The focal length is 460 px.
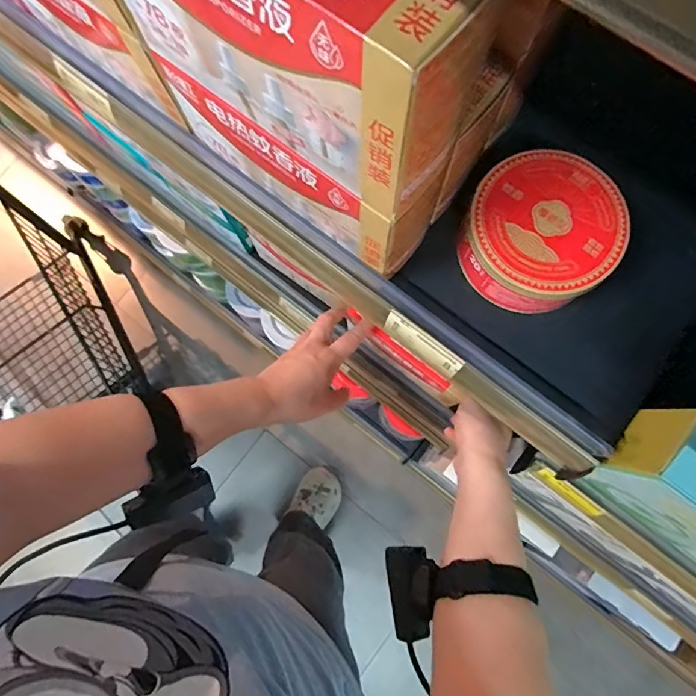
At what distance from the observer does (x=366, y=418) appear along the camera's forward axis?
1.23 meters

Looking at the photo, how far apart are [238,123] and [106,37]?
4.88 inches

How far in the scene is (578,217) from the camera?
30.8cm

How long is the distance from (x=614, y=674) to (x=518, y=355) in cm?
139.5

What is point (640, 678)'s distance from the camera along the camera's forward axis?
1.24 meters

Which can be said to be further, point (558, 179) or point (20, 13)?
point (20, 13)

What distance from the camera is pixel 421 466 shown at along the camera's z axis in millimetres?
1225

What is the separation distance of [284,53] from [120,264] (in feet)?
5.08

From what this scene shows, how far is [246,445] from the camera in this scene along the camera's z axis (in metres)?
1.39

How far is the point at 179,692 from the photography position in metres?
0.30

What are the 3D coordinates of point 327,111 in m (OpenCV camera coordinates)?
(-0.009, -0.099, 0.195)

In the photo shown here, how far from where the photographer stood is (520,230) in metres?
0.30

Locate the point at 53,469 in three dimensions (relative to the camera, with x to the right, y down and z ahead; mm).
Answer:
(-195, 81, 306)

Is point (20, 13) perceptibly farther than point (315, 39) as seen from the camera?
Yes

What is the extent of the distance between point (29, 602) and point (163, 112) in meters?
0.36

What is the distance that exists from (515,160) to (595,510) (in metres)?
0.33

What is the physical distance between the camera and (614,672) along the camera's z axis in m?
1.28

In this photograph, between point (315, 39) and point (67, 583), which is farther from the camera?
point (67, 583)

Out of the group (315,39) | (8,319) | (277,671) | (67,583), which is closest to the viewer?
(315,39)

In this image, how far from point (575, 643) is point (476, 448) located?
1.31m

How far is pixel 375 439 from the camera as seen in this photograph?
50.06 inches

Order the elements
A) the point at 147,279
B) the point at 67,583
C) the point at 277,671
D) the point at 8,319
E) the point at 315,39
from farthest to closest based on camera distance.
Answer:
1. the point at 147,279
2. the point at 8,319
3. the point at 277,671
4. the point at 67,583
5. the point at 315,39

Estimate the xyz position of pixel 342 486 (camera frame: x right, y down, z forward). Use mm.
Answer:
(-17, 399, 1338)
